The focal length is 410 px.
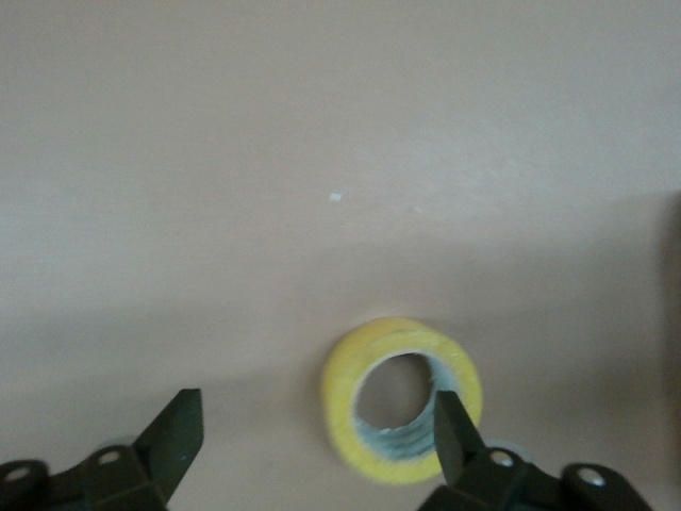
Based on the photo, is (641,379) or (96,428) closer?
(96,428)

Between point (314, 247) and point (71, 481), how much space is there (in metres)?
0.230

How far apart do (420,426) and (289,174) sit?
0.733 feet

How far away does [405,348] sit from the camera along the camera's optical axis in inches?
11.63

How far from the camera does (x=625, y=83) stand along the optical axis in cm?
35.8

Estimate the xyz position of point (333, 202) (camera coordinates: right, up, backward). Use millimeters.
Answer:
(-8, 44, -321)

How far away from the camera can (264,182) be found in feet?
1.024

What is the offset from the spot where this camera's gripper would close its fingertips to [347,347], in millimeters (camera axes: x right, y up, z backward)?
(13, -3, -145)

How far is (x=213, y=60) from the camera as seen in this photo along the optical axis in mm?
304

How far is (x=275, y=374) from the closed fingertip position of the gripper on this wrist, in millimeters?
160

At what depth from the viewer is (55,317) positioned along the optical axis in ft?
0.958

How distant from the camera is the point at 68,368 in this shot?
29.4 centimetres

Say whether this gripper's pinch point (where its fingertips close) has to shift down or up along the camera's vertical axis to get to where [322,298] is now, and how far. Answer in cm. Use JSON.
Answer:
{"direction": "up", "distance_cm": 3.2}

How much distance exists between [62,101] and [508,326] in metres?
0.381

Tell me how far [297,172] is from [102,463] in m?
0.245

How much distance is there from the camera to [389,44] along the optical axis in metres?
0.324

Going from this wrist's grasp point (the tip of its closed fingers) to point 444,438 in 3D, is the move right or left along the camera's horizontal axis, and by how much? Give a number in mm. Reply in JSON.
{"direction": "right", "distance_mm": 44}

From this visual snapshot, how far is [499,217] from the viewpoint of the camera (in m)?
0.342

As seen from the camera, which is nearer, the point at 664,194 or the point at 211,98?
the point at 211,98

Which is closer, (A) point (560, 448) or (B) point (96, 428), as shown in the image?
(B) point (96, 428)

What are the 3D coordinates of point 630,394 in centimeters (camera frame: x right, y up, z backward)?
(25.6, -12.0, -36.6)

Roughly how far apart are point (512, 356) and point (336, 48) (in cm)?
28.8

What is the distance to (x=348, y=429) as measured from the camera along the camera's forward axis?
290mm

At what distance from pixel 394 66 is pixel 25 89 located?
267mm

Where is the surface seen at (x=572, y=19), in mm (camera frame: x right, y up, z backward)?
(195, 205, -349)
